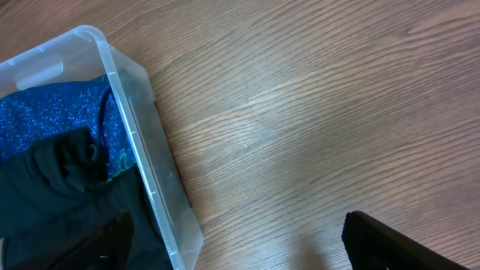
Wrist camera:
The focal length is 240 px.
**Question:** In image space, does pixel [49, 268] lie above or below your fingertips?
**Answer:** below

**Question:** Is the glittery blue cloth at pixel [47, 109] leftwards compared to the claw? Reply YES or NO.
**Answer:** YES

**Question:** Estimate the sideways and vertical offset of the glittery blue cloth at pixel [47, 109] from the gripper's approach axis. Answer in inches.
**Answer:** 10.7 to the left; 1.5 down

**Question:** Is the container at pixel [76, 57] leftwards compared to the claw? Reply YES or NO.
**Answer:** YES

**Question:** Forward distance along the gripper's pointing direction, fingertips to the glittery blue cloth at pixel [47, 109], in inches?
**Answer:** 9.9

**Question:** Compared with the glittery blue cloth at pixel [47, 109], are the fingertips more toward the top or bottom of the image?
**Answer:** bottom

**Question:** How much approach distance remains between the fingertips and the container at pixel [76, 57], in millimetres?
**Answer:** 301

